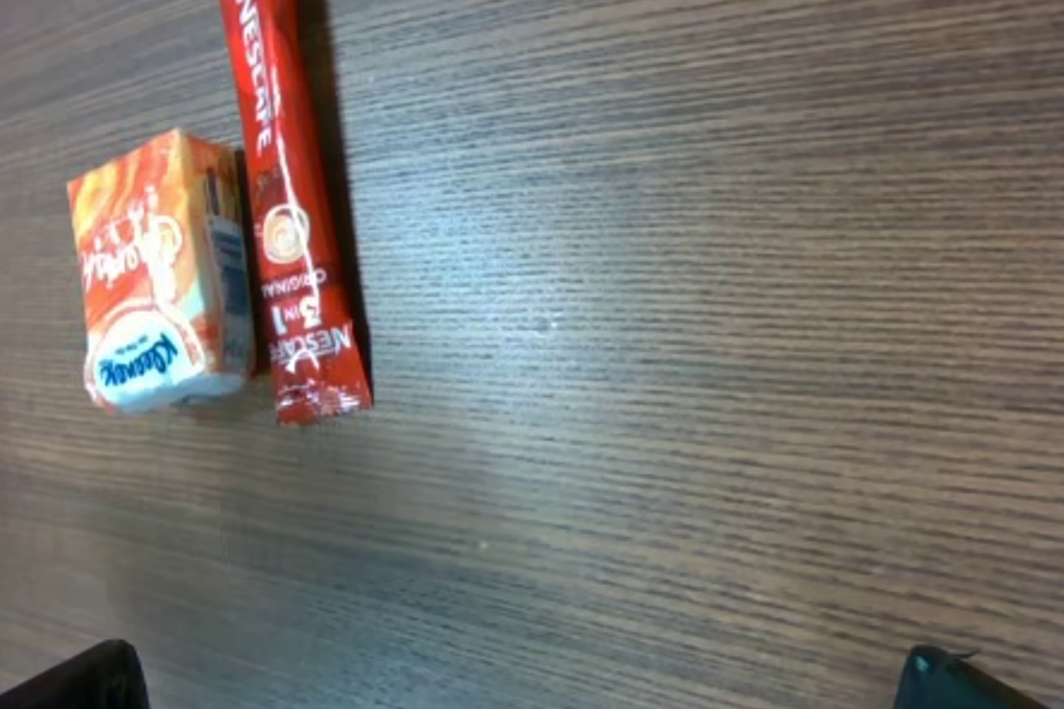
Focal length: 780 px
**Question:** Estimate the actual length of the packet at <156, 202>.
[A] 4.2 cm
[B] 7.5 cm
[C] 13.5 cm
**Answer:** [B]

**Question:** Camera-to-packet at <156, 202> range?
[A] 6.7 cm
[B] 14.7 cm
[C] 9.9 cm
[D] 21.8 cm
**Answer:** [D]

**Question:** How much jaw opening does the packet at <156, 202> require?
[A] 5.1 cm
[B] 2.5 cm
**Answer:** [A]

